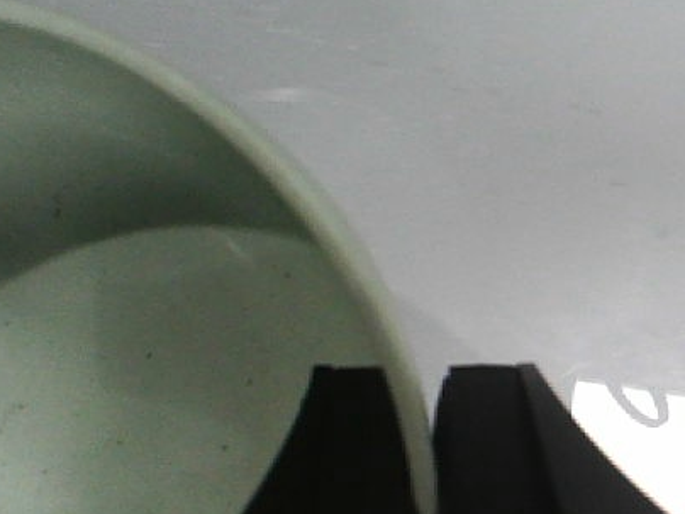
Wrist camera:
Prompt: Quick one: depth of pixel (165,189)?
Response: 16.7 centimetres.

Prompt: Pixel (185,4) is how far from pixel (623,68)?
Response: 10.4 centimetres.

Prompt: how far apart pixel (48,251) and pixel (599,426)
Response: 12.8 centimetres.

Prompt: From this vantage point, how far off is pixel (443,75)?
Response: 19.2 centimetres.

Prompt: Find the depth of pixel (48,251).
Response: 17.2 centimetres.

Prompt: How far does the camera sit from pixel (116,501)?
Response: 16.8 centimetres.

